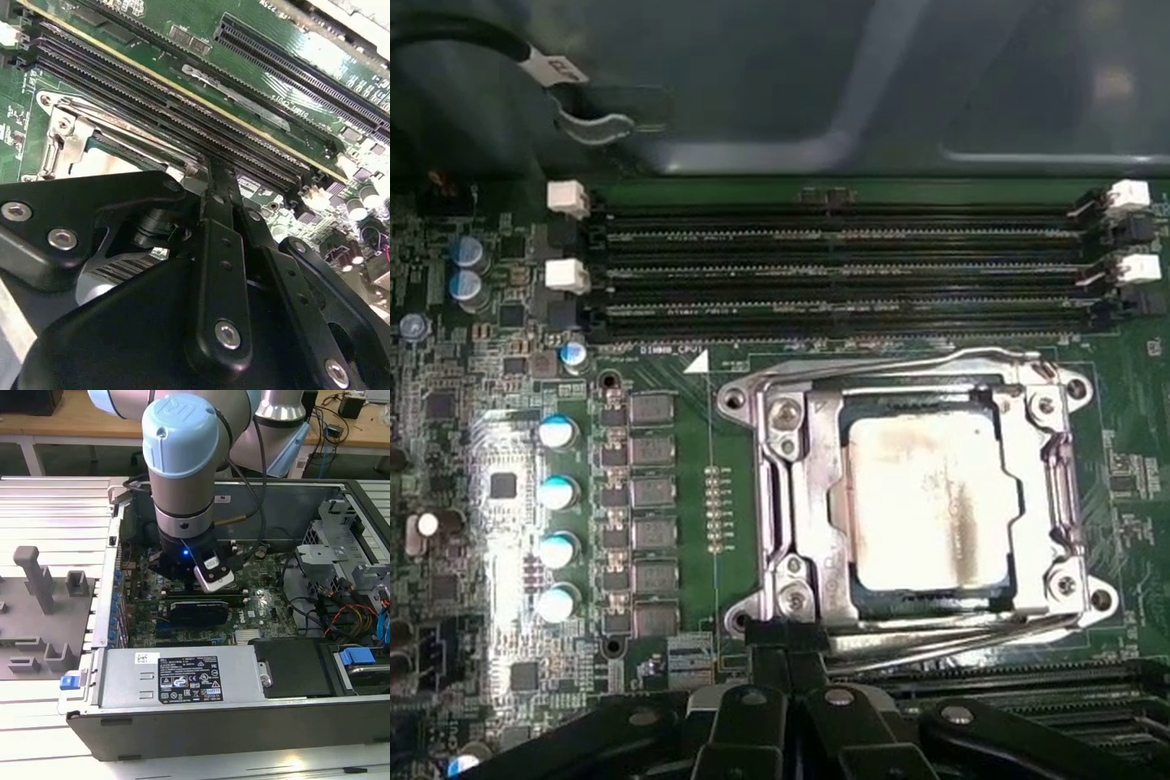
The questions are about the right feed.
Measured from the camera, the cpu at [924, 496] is 6.8 inches away.
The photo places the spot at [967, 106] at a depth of 6.6 inches.
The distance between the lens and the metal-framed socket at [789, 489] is 6.8 inches.
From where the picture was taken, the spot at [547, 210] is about 7.2 inches away.
